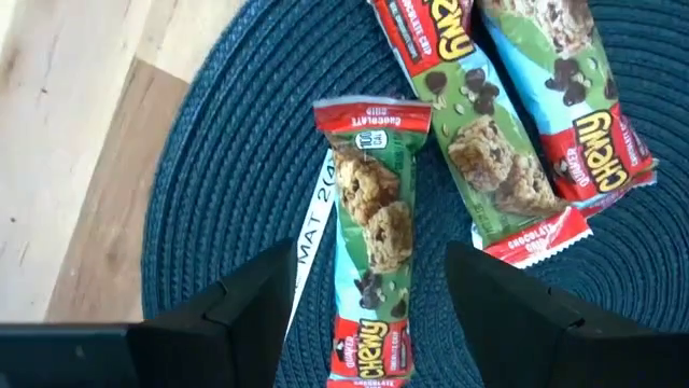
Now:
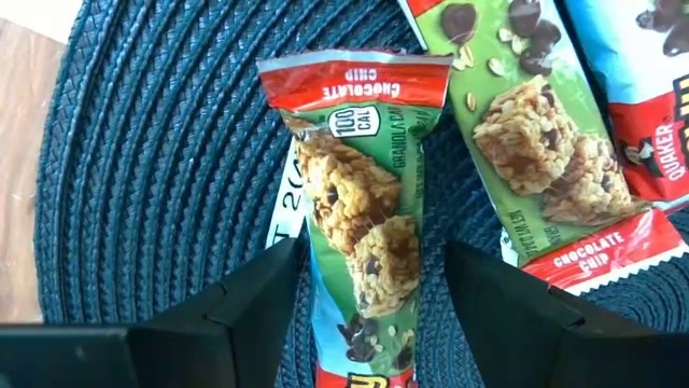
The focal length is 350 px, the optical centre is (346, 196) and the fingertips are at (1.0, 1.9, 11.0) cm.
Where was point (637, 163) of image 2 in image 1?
[561, 175]
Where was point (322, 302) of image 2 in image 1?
[343, 263]
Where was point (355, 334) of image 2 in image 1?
[366, 287]
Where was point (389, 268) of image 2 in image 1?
[391, 238]
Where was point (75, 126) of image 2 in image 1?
[187, 138]
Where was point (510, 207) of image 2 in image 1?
[474, 201]
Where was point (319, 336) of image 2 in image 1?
[339, 292]
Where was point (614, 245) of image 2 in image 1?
[547, 232]
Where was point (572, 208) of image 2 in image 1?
[515, 202]
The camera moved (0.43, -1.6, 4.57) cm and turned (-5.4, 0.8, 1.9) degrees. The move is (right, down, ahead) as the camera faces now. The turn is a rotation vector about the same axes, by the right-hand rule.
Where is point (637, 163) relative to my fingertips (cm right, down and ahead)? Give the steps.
Same point in image 1: (561, 175)
Lens distortion: small
Without the rotation = (561, 175) rotated by (5.4, -0.8, -1.9) degrees = (555, 135)
Shift in x = 555 - 637 = -82 px
Pixels from centre = 555 - 346 = 209 px
Depth = (focal length · move right - pixels from centre · move ahead) / shift = (350 · 0.43 - 209 · 4.57) / (-82) = (150.5 - 955.13) / (-82) = -804.63 / (-82) = 9.8 cm
Right of the camera ≈ 8.3 cm
Down from the camera ≈ -1.0 cm
From the fingertips = (right, down, depth) - fingertips = (8.3, -1.0, 9.8) - (1.0, 1.9, 11.0) = (7.3, -2.9, -1.2) cm
Between the fingers? no
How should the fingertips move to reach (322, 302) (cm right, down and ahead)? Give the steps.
Same point in image 1: (343, 263)
Lens distortion: small
Without the rotation = (343, 263) rotated by (5.4, -0.8, -1.9) degrees = (340, 229)
Shift in y = 229 - 302 = -73 px
Pixels from centre = 229 - 196 = 33 px
Depth = (focal length · move down - pixels from centre · move ahead) / shift = (350 · (-1.6) - 33 · 4.57) / (-73) = (-560 - 150.81) / (-73) = -710.81 / (-73) = 9.7 cm
Right of the camera = (x - centre x) · depth / focal length = (322 - 346) · 9.7 / 350 = -0.7 cm
Down from the camera = (y - centre y) · depth / focal length = (302 - 196) · 9.7 / 350 = 2.9 cm
From the fingertips = (right, down, depth) - fingertips = (-0.7, 2.9, 9.7) - (1.0, 1.9, 11.0) = (-1.7, 1.0, -1.3) cm
Between the fingers? yes
